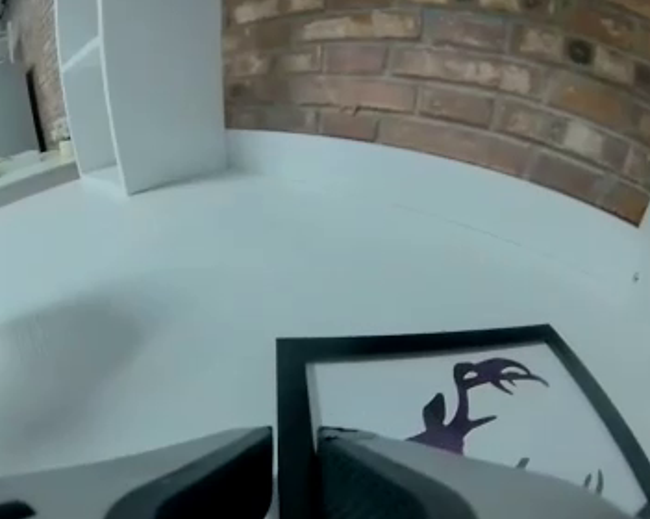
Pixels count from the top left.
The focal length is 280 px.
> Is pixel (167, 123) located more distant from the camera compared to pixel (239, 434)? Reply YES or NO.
YES.
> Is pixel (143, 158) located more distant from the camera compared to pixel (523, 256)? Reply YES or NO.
YES.
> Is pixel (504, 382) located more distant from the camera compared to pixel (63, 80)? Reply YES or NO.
NO.
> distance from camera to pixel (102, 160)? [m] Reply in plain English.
Depth: 0.530 metres.
